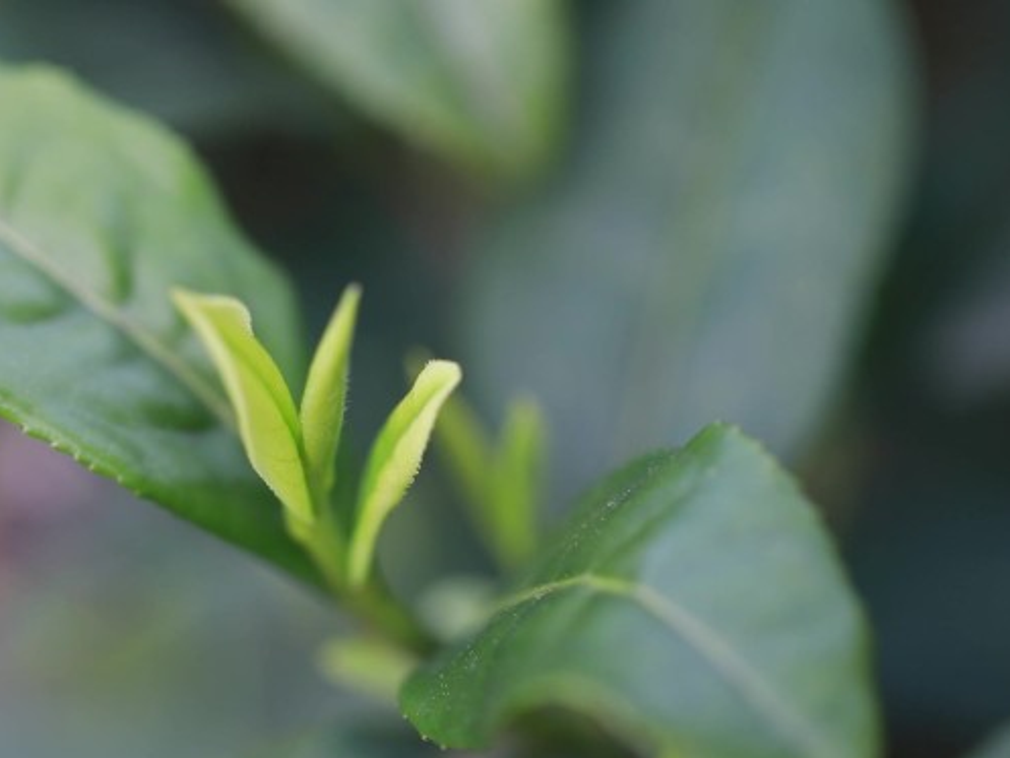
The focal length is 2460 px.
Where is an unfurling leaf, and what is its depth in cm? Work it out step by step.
Position in the image: (255, 397)
Edge pixels: (208, 295), (309, 523)
Span in the image = sqrt((309 - 208)^2 + (523 - 295)^2) = 249 px
Actual span: about 2.0 cm
Distance from the camera = focal length * actual span / span in the image = 2460 * 2.0 / 249 = 19.8 cm
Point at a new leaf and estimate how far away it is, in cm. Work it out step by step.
Position in the image: (397, 460)
Edge pixels: (348, 580), (442, 362)
Span in the image = sqrt((442 - 348)^2 + (580 - 362)^2) = 237 px
Actual span: about 1.9 cm
Distance from the camera = focal length * actual span / span in the image = 2460 * 1.9 / 237 = 19.7 cm
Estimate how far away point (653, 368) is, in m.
0.292
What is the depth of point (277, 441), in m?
0.198
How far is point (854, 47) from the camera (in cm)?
28.3
